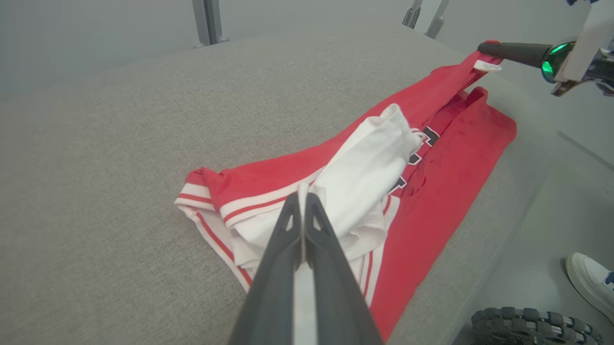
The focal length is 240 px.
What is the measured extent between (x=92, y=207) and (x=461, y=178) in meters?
0.34

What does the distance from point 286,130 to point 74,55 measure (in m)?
0.52

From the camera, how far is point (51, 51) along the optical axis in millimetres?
413

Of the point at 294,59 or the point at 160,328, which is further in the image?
the point at 294,59

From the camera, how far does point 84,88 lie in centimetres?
25.9

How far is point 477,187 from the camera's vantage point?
25.3 cm

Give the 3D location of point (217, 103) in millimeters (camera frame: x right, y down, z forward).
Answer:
(-100, -90, 262)

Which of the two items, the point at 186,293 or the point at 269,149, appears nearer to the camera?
the point at 186,293

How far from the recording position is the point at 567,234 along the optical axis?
661 millimetres

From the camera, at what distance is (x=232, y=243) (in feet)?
0.55

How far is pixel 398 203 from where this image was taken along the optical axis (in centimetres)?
20.6

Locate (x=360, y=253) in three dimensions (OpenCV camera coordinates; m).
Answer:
(0.039, 0.051, 0.172)

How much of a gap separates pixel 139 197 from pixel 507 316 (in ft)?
1.81

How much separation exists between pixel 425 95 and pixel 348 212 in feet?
0.80

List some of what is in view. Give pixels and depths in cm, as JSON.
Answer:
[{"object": "black treaded wheel", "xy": [527, 325], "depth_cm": 35.3}]

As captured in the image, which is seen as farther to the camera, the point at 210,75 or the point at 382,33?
the point at 382,33

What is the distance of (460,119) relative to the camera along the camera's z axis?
296 mm

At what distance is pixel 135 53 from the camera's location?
1.686ft
